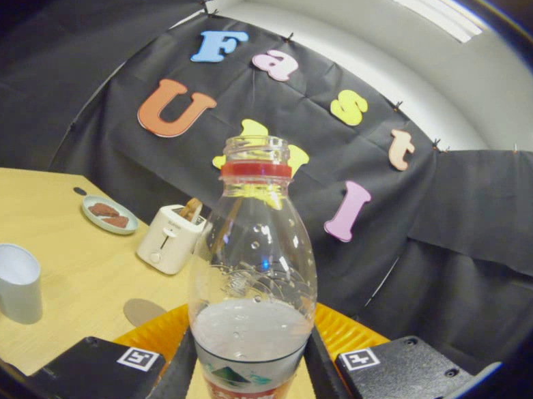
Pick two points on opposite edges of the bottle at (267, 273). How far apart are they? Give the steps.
Physical size ≈ 5.6 cm
Endpoints: (190, 271), (316, 275)
Size in the image = sqrt((316 - 190)^2 + (275 - 271)^2) = 126 px
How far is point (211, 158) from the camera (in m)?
0.88
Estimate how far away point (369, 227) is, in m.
0.96
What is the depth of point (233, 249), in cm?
8.6
